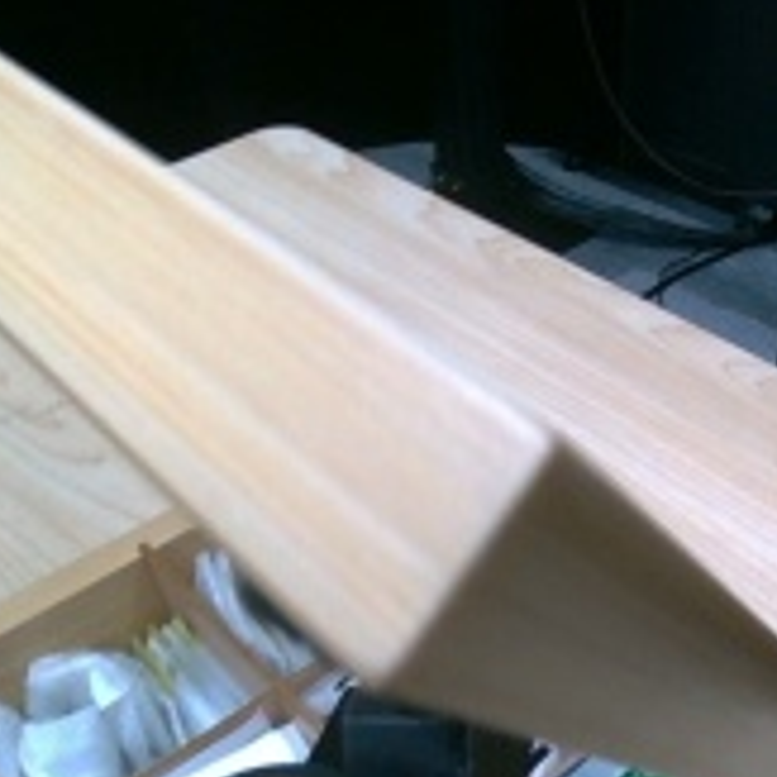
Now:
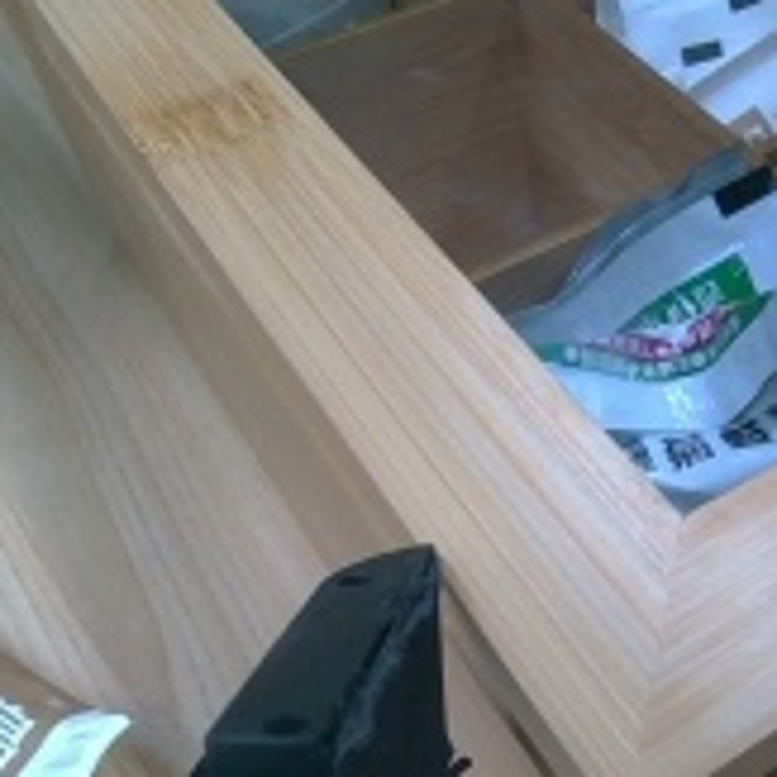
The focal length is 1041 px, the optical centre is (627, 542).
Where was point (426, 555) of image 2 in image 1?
out of view
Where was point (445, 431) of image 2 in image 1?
out of view
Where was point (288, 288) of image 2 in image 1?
out of view
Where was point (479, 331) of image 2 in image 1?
out of view
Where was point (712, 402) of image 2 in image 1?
out of view
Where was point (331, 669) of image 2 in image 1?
on the gripper
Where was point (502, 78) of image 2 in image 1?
out of view
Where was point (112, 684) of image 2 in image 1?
out of view
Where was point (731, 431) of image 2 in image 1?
out of view
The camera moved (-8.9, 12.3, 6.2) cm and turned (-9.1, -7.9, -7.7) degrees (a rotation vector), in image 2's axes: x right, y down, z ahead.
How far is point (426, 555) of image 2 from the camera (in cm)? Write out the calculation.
In image 1: out of view, so can't triangulate
Depth by eye ≈ 8.7 cm
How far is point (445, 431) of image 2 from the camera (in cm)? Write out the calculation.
In image 1: out of view, so can't triangulate
Depth by eye ≈ 9.6 cm
